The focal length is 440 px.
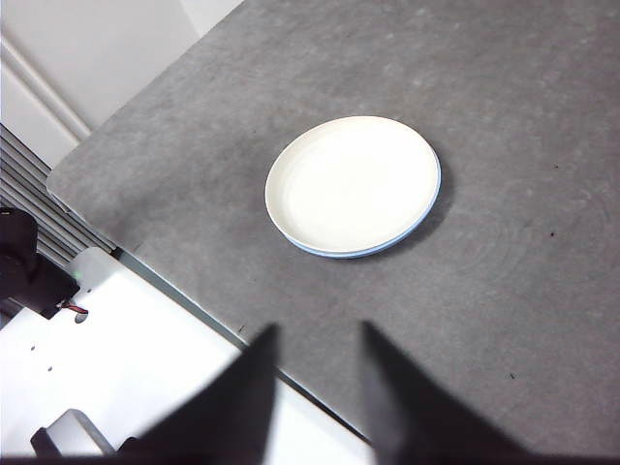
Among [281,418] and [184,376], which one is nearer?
[281,418]

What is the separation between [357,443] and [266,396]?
31.0 centimetres

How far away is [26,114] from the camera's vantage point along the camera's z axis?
1283 millimetres

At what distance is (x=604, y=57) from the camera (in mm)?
533

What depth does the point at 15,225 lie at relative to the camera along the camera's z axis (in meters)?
0.482

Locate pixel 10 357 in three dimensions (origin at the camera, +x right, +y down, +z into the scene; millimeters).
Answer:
(-379, 156, 539)

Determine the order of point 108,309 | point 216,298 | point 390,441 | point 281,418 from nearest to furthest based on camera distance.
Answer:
1. point 390,441
2. point 281,418
3. point 216,298
4. point 108,309

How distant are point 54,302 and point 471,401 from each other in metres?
0.491

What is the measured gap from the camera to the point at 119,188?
67.9 cm

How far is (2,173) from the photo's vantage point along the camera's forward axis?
127.4 cm

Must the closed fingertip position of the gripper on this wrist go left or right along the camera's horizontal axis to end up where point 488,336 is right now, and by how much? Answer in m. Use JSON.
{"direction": "right", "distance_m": 0.150}

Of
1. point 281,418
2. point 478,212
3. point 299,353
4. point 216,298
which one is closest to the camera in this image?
point 281,418

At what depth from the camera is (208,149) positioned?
0.670m

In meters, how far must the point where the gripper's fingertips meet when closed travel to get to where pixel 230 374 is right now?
0.038

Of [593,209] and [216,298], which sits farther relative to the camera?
[216,298]

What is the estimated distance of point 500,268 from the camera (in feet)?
1.373

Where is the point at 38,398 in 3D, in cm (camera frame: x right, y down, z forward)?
(-31.4, 18.8, 49.1)

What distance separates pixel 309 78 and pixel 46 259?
0.451 metres

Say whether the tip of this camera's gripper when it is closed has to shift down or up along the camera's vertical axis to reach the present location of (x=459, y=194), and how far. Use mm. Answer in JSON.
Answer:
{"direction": "up", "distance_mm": 70}

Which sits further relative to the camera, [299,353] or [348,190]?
[348,190]

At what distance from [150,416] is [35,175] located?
3.960 feet

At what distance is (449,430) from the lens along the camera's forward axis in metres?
0.071

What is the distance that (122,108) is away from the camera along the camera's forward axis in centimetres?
82.0

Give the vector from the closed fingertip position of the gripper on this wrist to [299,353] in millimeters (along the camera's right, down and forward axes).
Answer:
(-19, 91, 310)

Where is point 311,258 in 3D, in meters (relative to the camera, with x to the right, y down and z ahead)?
(-0.007, 0.031, 0.497)

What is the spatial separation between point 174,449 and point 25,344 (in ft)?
1.952

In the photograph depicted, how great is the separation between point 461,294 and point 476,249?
0.168ft
